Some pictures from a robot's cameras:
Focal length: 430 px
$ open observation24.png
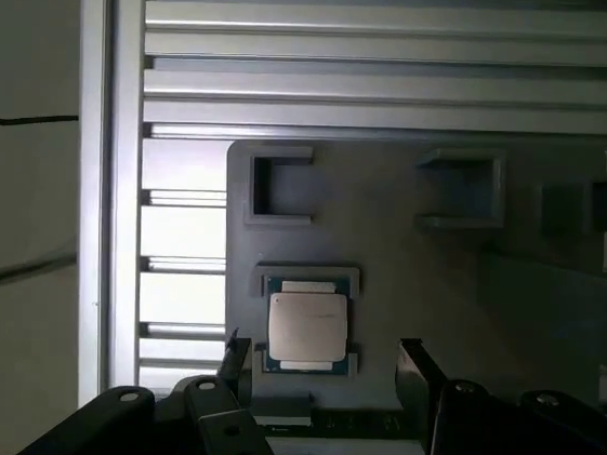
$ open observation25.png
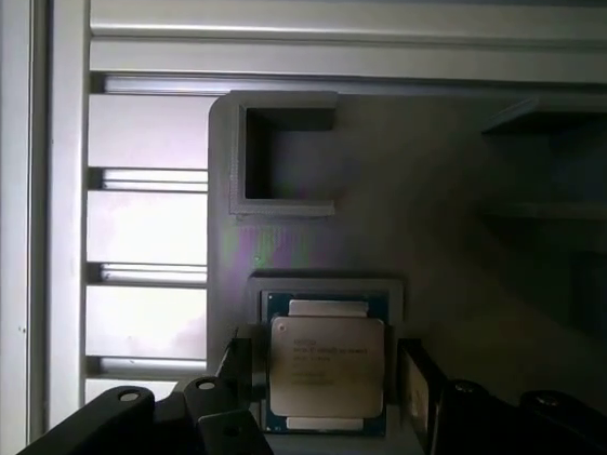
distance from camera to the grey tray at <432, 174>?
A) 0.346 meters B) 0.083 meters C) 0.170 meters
C)
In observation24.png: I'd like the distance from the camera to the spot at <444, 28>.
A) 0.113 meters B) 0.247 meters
B)
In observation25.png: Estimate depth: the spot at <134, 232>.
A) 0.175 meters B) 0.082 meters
A)
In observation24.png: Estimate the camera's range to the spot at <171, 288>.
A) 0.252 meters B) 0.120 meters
A)
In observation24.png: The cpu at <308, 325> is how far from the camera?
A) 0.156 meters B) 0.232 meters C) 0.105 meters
B)
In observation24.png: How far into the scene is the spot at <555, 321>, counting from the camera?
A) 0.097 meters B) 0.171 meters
B)
